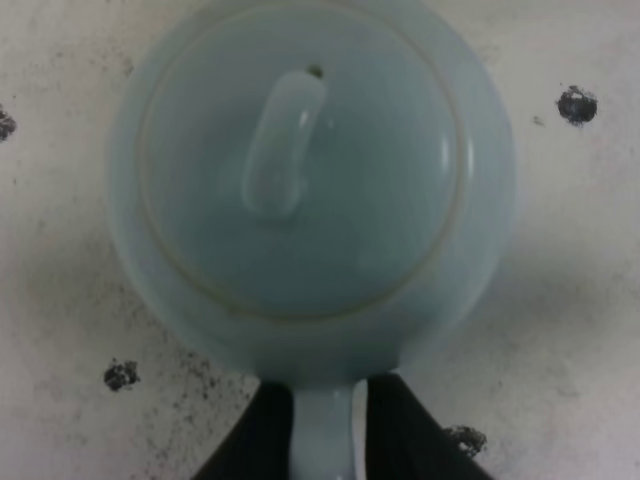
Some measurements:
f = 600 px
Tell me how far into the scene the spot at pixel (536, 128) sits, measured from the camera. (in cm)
Roughly 16.0 centimeters
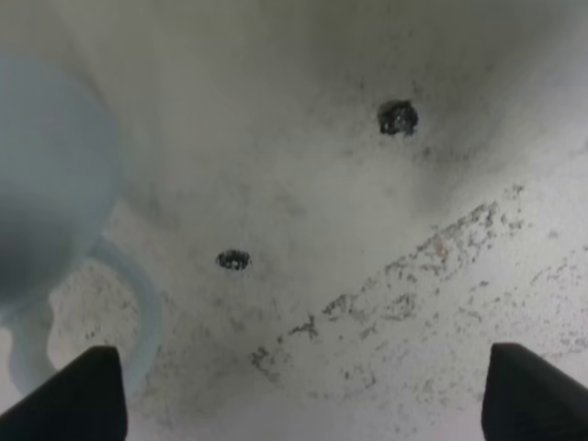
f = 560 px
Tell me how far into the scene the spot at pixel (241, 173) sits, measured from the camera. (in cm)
Roughly 17.2 centimeters
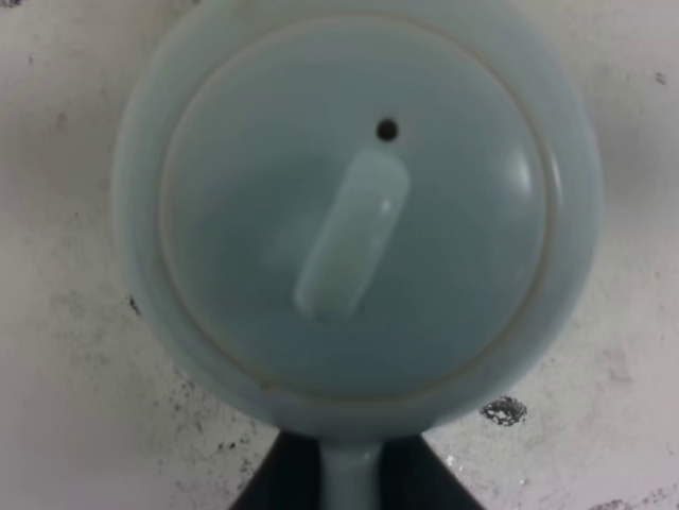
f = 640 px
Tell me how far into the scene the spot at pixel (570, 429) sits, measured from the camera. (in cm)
Roughly 16.1 centimeters
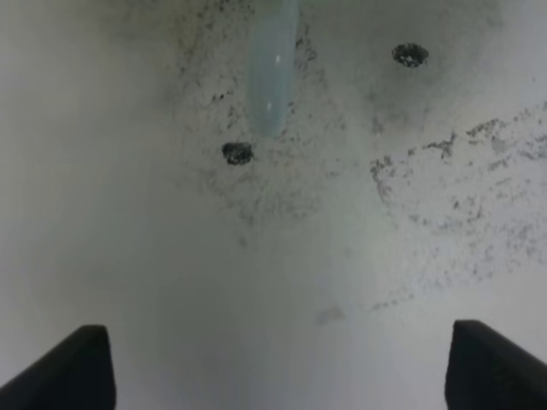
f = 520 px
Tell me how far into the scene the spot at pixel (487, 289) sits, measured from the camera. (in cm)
Roughly 20.6 centimeters
